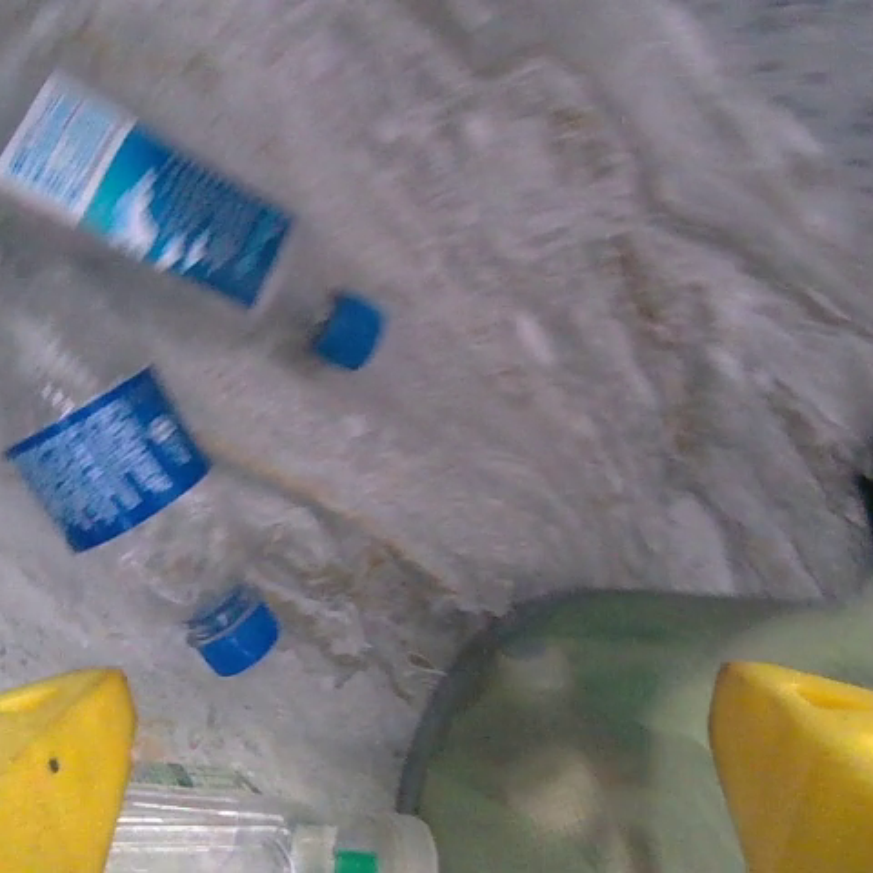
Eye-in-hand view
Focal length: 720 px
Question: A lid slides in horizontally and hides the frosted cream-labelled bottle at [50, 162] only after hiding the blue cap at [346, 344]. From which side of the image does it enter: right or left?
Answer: right

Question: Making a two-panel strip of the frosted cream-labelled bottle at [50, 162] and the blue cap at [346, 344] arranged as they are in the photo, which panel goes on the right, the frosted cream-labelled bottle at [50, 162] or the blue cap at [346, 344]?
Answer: the blue cap

